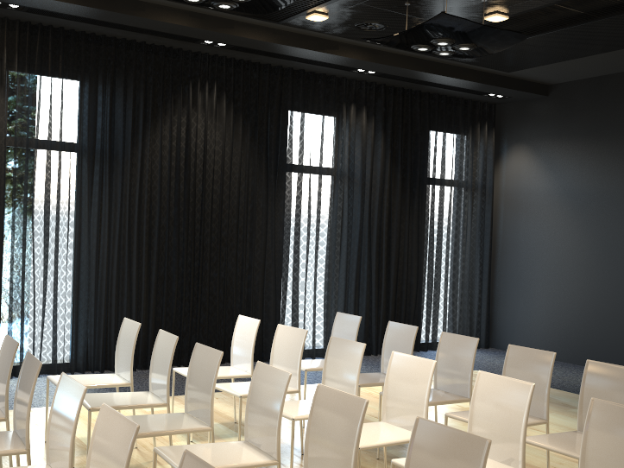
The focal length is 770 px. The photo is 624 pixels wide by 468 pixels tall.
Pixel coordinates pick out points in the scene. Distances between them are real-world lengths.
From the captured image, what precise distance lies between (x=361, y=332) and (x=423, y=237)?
5.04ft

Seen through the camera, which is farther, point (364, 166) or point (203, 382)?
point (364, 166)

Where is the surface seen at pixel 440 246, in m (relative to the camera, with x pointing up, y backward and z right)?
(-0.17, -10.32, 1.73)

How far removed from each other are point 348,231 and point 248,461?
608cm

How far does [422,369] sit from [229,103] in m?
5.16

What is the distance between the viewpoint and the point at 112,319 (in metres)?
7.90

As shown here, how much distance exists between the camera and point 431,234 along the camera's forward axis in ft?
33.5

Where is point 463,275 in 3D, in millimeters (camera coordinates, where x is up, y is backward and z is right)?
(-579, -10560, 2095)

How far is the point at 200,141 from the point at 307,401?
4345mm

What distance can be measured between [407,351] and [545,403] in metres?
1.34

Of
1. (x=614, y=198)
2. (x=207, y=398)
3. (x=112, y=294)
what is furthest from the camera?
(x=614, y=198)

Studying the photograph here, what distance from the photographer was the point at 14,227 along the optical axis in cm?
732

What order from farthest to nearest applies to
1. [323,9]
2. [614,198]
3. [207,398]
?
[614,198] → [323,9] → [207,398]

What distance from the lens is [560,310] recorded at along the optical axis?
10.1 meters

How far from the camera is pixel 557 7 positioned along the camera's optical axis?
23.0 ft

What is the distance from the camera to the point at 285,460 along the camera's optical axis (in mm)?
5141

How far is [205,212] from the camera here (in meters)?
8.52

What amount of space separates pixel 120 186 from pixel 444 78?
417cm

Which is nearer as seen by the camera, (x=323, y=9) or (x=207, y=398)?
(x=207, y=398)

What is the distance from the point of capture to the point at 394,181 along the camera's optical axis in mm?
9966

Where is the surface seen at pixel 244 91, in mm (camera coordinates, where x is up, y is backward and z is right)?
(1617, -8757, -768)

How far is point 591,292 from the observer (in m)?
9.66
